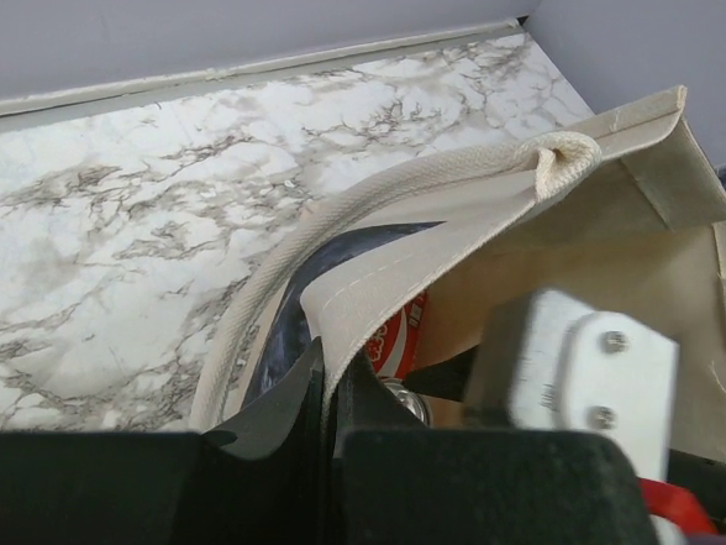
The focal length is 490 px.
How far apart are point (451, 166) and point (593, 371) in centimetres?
7.8

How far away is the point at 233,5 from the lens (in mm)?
527

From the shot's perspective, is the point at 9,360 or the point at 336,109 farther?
the point at 336,109

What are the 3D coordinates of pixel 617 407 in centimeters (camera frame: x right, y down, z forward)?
(6.1, 3.2, 11.5)

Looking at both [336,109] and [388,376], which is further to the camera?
[336,109]

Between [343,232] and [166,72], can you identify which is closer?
[343,232]

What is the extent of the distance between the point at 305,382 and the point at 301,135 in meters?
0.50

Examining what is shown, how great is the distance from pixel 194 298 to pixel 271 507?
0.42m

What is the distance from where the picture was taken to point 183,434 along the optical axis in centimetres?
3.3

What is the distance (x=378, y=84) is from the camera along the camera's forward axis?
643 mm

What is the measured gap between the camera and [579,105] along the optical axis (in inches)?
29.54

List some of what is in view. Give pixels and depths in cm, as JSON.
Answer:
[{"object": "loop handle", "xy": [367, 200], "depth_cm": 16.9}]

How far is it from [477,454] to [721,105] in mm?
808

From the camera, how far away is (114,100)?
517 mm

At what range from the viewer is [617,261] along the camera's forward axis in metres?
0.26

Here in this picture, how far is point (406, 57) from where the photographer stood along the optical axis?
684 mm

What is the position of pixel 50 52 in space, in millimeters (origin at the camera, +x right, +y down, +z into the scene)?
(-302, -212, 466)

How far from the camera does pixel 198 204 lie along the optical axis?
1.603 ft
